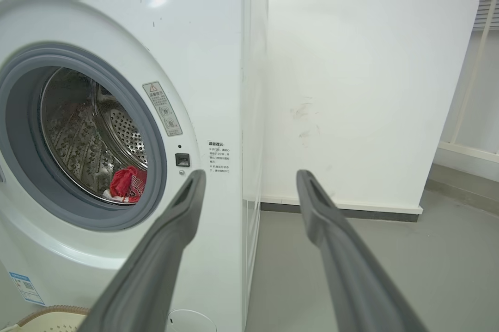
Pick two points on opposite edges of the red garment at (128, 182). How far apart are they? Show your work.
Physical size ~ 8.3 cm
Opposite edges: (122, 200), (134, 167)
Size in pixels = sqrt((134 - 122)**2 + (200 - 167)**2) = 35 px
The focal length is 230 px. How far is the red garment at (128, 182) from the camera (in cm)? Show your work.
Depth = focal length * physical size / size in pixels = 230 * 8.3 / 35 = 54.5 cm
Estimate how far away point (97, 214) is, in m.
0.475
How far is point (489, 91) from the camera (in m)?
1.099
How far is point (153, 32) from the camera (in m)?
0.281
